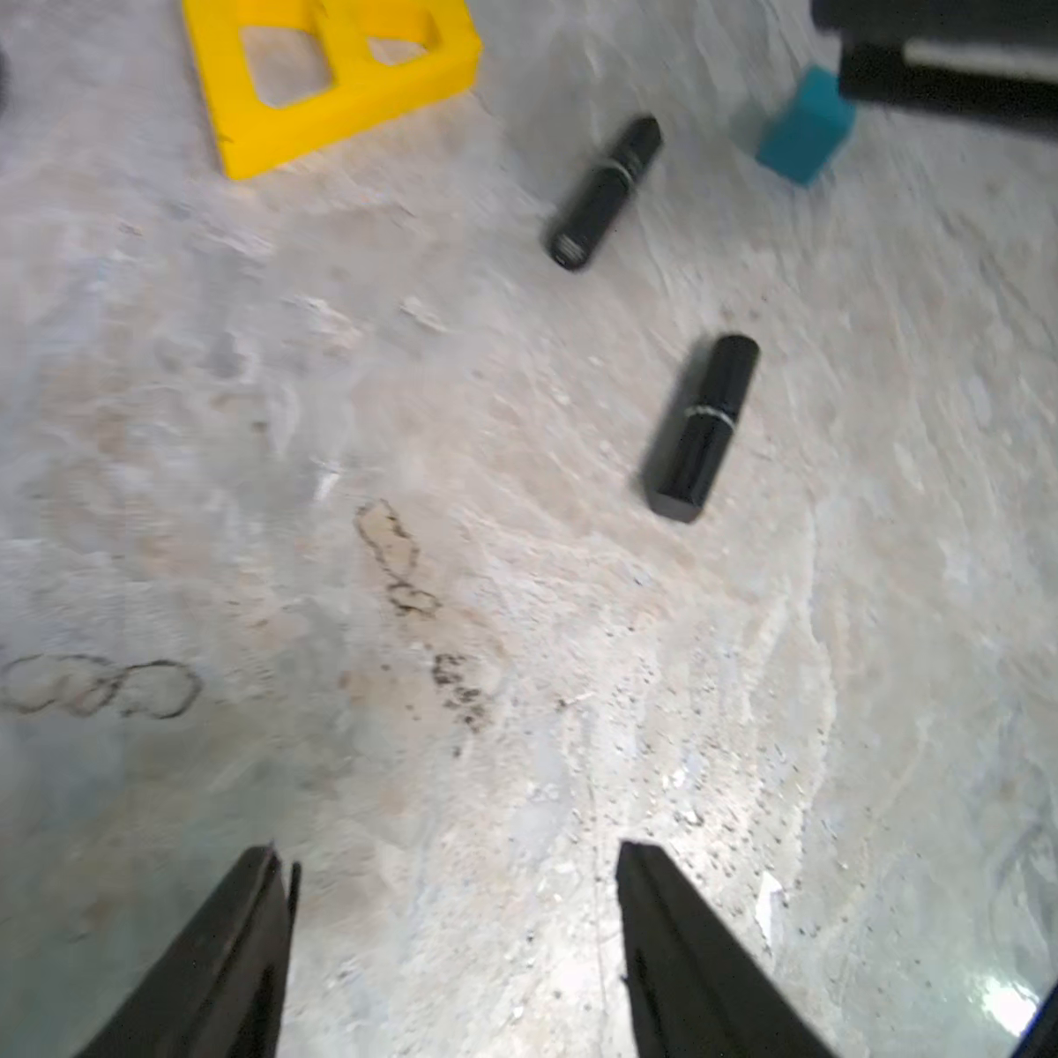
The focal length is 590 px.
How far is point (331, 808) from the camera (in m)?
0.191
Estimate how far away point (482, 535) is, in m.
0.223
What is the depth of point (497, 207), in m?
0.267
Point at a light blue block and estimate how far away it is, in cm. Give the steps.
Pixel: (808, 134)
Opposite edges: (784, 111), (839, 146)
Size in the image = √((839 - 784)² + (146 - 111)²) = 65 px
Real size ≈ 3.0 cm
Distance from the camera = focal length · real size / size in the image = 590 · 3.0 / 65 = 27.2 cm
